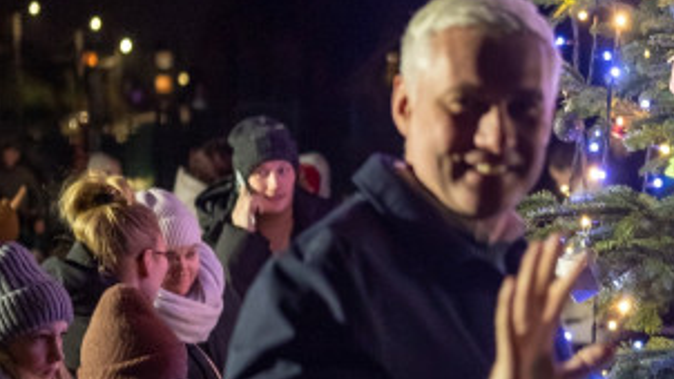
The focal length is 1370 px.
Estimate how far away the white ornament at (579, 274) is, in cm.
534.4
